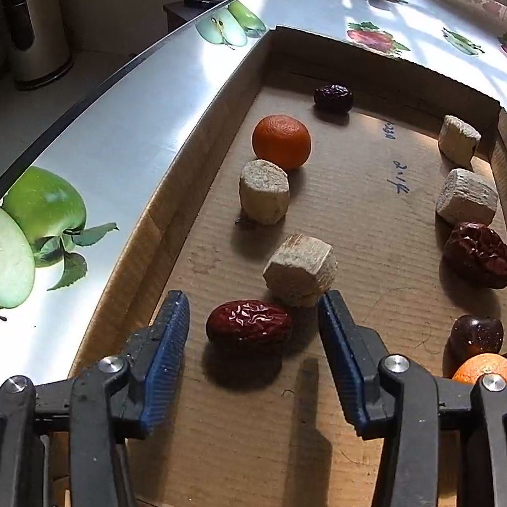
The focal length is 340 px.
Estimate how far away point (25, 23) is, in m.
1.163
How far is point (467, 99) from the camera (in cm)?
22.3
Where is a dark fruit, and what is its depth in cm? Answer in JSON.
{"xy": [474, 334], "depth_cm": 11.7}
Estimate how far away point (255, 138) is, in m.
0.177
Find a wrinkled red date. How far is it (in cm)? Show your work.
Position in the image: (257, 326)
Edges: (206, 323), (291, 328)
Size in pixels = √((291 − 206)² + (328 − 323)²) = 85 px
Real size ≈ 3.2 cm
Distance from the camera = focal length × real size ÷ size in pixels = 340 × 3.2 ÷ 85 = 12.8 cm
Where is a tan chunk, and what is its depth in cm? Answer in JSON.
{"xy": [299, 272], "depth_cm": 12.5}
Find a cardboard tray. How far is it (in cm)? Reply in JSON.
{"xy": [257, 461], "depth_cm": 10.2}
